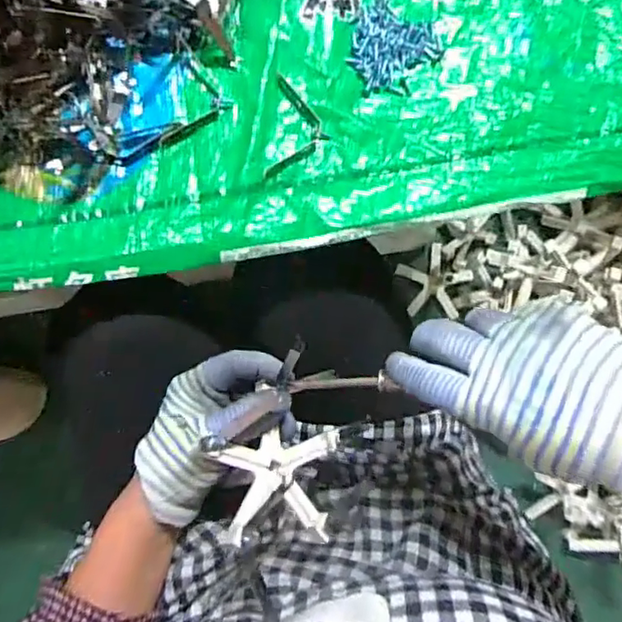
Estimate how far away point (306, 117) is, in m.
0.395
